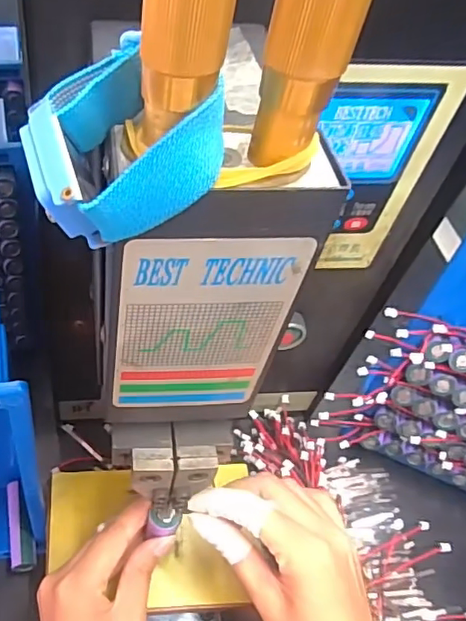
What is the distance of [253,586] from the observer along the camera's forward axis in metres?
0.288

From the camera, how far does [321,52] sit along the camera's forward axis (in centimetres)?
15.3

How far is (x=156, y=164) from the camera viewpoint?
153 mm

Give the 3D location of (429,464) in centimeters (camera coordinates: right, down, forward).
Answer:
(15.7, 13.4, 49.8)

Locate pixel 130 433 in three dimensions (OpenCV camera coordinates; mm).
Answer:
(-53, 62, 264)

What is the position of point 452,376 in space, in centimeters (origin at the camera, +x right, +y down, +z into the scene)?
(15.8, 5.5, 45.8)

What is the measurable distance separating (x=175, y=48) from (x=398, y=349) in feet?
1.104

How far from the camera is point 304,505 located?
0.304m

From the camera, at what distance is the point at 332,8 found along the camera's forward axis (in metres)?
0.147

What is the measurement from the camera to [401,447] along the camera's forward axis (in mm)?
501

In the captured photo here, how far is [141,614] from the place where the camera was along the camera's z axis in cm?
28.8

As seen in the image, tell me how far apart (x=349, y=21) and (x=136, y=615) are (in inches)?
11.27

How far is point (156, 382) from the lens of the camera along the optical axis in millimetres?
232

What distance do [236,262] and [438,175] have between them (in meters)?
0.198

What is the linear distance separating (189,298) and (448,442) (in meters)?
0.363

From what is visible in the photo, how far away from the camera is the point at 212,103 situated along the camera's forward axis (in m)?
0.155

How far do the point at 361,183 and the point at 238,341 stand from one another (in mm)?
155
